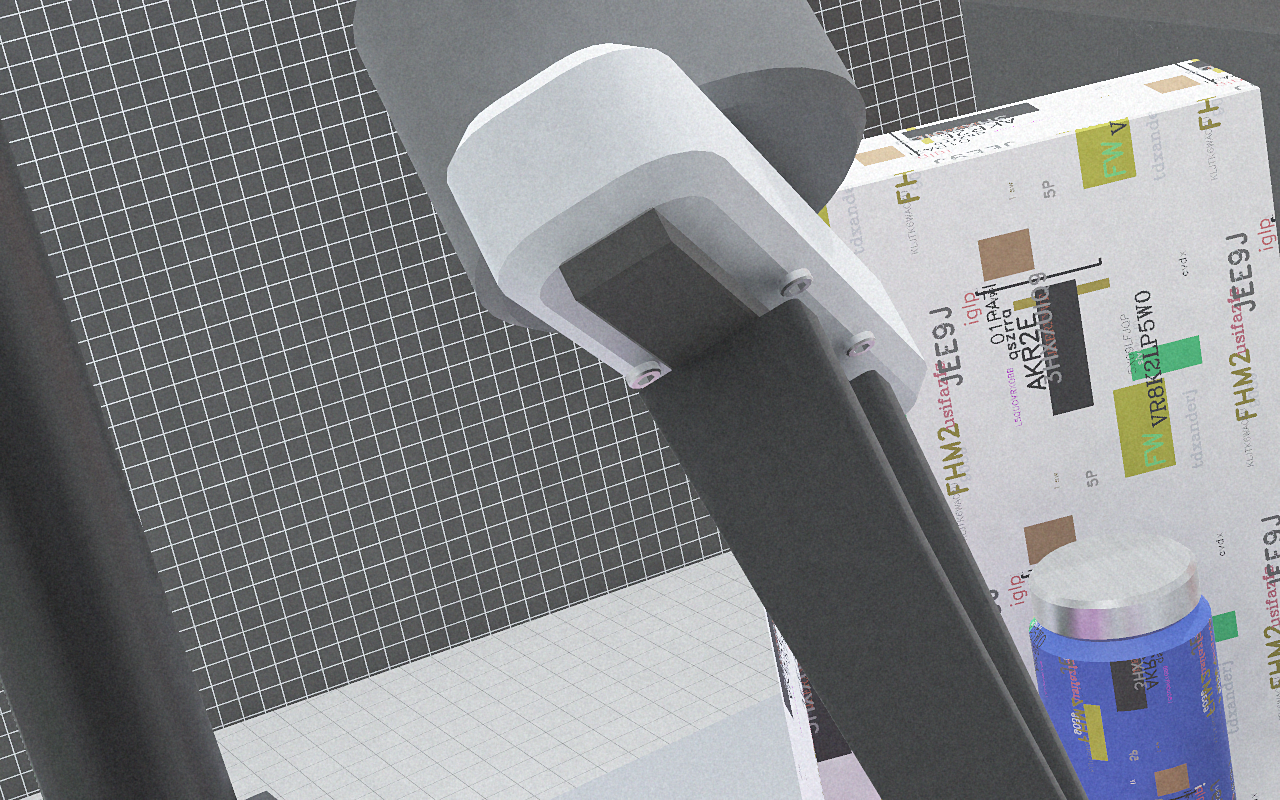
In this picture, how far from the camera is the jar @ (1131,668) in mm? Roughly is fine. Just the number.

816

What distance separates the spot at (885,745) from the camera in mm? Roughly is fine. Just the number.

324

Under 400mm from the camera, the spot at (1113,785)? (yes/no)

no

